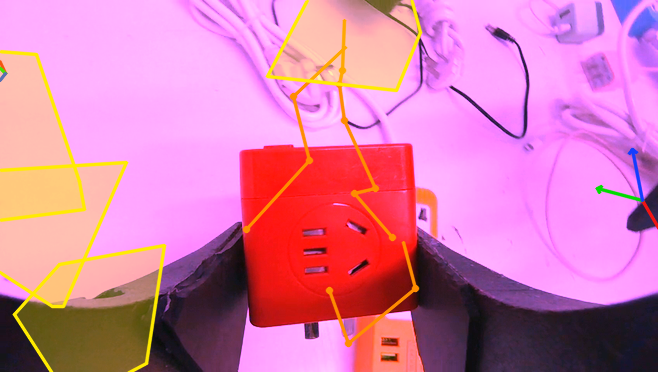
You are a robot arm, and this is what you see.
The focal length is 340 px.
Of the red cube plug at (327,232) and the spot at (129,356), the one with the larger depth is the red cube plug at (327,232).
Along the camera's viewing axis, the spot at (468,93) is 34.6 centimeters out.
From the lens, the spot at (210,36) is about 28.8 centimeters away.
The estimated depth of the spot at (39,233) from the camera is 21.5 centimeters.
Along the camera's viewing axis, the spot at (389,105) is 31.4 centimeters out.
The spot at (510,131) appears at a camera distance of 34.6 centimeters.
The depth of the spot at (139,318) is 6.0 centimeters.
